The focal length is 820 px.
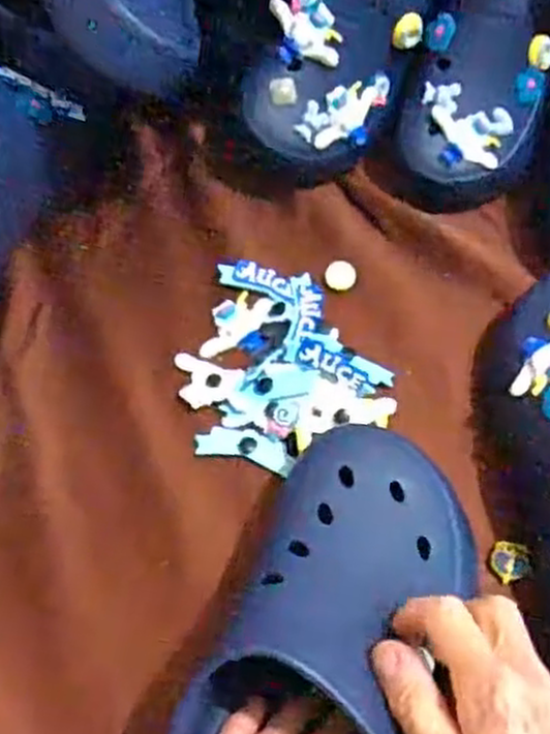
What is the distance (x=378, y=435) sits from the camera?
1.493 ft

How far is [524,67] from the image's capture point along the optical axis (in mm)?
590

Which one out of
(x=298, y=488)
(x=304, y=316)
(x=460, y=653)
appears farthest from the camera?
(x=304, y=316)

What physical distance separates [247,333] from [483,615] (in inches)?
10.23

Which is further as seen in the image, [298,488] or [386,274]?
[386,274]

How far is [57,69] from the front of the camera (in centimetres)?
59.1

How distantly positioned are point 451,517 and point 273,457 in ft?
0.39

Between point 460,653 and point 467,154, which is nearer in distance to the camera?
point 460,653

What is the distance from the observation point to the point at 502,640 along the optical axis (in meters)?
0.35

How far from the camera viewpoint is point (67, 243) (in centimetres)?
58.7

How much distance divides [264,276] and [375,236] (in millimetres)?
98

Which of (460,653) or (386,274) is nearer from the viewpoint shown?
(460,653)

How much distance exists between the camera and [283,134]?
1.944ft

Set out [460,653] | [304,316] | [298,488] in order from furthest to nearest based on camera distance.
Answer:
[304,316] → [298,488] → [460,653]

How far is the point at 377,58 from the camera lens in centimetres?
59.0

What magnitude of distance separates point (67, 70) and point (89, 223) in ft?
0.35

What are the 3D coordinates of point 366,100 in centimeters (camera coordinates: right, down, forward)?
(6.7, -19.2, 59.7)

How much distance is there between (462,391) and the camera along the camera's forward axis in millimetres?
543

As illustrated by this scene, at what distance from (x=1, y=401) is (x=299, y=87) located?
29.4 centimetres

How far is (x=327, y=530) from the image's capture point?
1.361 ft

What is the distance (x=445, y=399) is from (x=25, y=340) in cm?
28.1

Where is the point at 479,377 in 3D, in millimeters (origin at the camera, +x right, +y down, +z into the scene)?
(137, 7, 543)

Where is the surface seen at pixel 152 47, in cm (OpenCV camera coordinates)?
(-8.4, -22.2, 58.6)
